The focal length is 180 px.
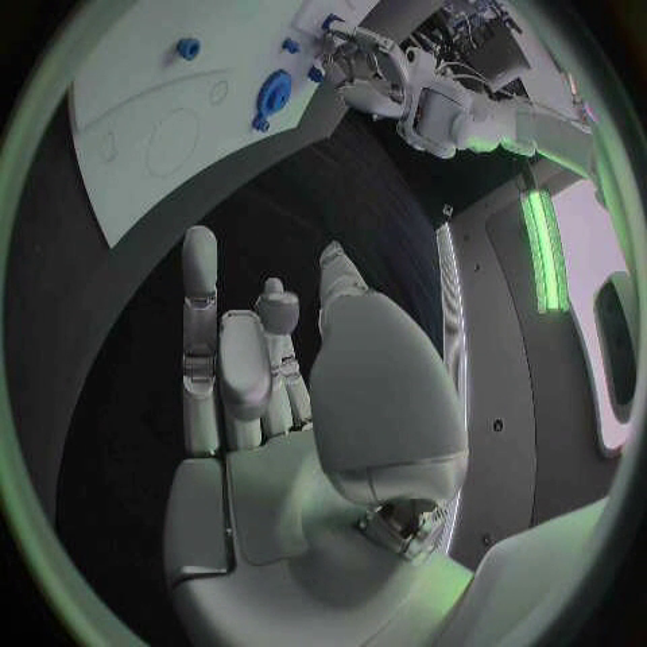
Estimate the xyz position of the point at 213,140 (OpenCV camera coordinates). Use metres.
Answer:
(-0.129, -0.178, 0.158)

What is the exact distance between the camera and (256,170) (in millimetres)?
341

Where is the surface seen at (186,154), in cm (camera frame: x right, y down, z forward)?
(-14.5, -14.8, 13.5)

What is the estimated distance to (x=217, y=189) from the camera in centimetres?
25.6

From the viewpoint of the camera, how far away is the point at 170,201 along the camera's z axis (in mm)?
167

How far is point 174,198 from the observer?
0.564 feet

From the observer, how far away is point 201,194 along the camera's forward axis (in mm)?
224

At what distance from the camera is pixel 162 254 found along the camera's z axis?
210 millimetres

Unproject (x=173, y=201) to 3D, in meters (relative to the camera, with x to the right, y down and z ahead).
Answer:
(-0.191, -0.127, 0.172)

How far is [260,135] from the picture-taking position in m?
0.238

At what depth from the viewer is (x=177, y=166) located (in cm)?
13.3

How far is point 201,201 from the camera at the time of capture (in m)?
0.234
